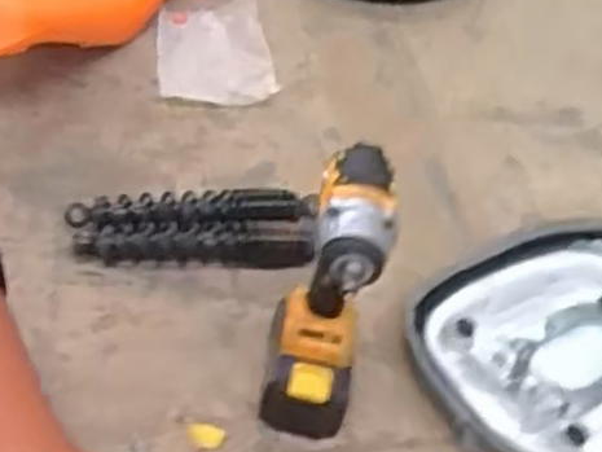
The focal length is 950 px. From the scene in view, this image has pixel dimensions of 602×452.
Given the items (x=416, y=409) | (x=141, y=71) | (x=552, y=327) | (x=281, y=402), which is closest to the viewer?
(x=281, y=402)

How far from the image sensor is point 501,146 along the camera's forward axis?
1.334 metres

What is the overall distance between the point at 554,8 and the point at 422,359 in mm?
1068

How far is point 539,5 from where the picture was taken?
6.019ft

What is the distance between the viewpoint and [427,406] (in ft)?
3.169

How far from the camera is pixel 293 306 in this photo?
909 millimetres

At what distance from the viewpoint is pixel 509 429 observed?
0.955 metres

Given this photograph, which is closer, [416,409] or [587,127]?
[416,409]

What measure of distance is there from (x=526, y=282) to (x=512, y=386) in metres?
0.162

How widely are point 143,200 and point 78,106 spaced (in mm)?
228

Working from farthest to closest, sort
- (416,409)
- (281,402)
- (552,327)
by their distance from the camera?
(552,327) → (416,409) → (281,402)

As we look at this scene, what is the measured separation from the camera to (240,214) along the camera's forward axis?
106.7cm

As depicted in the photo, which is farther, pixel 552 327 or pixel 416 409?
pixel 552 327

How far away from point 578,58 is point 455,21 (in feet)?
0.656

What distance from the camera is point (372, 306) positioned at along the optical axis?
1057mm

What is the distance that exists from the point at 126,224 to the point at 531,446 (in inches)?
17.85

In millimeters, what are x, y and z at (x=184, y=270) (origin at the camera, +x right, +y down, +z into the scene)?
(-129, 49, 1048)

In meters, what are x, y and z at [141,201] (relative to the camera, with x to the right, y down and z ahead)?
(-0.178, -0.027, 1.051)

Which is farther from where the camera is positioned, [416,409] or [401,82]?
[401,82]

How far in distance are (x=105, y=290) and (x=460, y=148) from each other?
1.786ft

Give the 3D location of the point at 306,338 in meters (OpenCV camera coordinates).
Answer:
(0.003, 0.101, 0.881)

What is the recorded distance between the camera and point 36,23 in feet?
3.468

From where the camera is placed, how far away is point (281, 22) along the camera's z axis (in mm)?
1463
